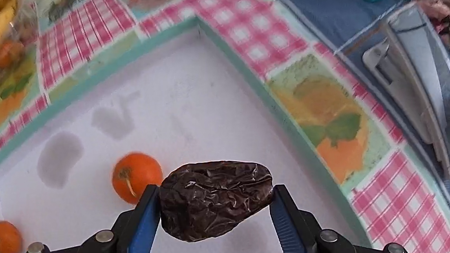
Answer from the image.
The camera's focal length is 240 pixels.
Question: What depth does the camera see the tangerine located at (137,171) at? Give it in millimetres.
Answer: approx. 146 millimetres

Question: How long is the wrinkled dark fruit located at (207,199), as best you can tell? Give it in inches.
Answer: approx. 1.9 inches

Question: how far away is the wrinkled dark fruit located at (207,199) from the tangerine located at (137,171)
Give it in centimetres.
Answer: approx. 6.9 centimetres

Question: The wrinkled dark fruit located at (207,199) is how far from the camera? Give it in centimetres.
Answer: approx. 9.4 centimetres

